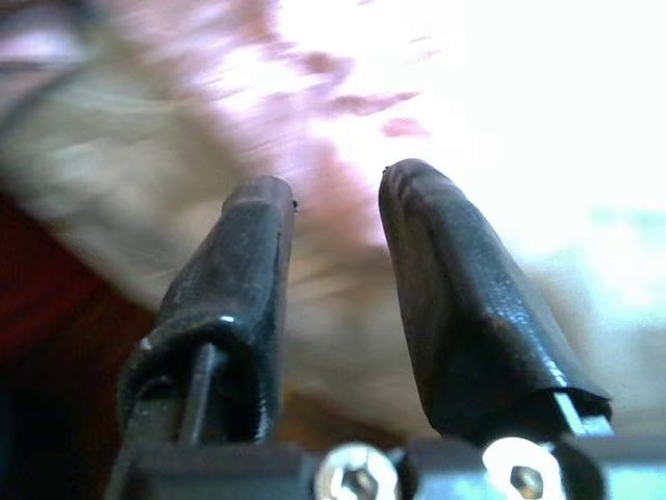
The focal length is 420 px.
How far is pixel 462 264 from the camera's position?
60 millimetres

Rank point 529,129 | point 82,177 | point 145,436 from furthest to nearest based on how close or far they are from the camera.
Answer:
point 82,177, point 529,129, point 145,436

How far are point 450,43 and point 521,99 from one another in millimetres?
40

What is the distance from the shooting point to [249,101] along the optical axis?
194 mm

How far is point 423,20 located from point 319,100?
60mm

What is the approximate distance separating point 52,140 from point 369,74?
19.0 cm

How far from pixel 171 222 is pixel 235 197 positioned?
157mm

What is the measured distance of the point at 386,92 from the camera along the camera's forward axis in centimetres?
17.6

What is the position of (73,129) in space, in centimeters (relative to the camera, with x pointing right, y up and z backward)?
(-14.7, 6.7, -23.7)

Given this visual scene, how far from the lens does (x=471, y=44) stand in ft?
0.593

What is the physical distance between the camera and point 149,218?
0.233 meters

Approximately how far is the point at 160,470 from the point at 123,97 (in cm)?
22.9

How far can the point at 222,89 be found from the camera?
0.659 ft

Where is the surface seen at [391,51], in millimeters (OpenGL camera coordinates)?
(27, 85, -181)

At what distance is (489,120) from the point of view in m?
0.169

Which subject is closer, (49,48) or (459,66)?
(459,66)

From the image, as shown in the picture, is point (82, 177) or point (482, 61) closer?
point (482, 61)

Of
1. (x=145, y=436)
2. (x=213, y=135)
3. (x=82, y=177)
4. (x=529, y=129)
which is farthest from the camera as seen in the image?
(x=82, y=177)

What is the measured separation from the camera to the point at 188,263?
6.5 centimetres

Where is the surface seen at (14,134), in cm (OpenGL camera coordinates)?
(-18.0, 6.4, -23.7)

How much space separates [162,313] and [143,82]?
0.652 feet

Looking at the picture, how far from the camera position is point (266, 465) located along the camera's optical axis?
0.049 meters
